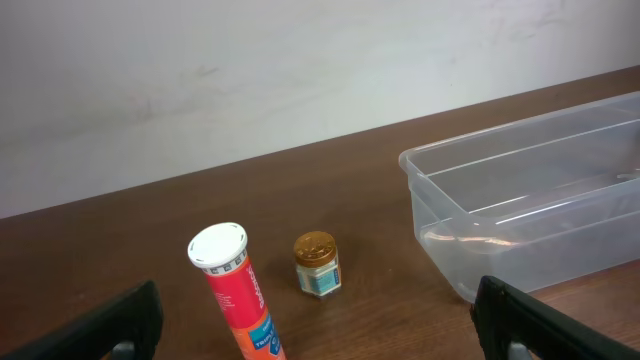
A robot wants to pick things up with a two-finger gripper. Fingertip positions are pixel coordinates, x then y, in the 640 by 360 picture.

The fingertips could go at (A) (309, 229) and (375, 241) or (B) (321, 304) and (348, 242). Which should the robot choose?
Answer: B

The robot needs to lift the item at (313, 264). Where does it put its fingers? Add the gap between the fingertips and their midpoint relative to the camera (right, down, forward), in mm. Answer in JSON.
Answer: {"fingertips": [[286, 276], [349, 260]], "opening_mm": 62, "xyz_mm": [-3, 83, 308]}

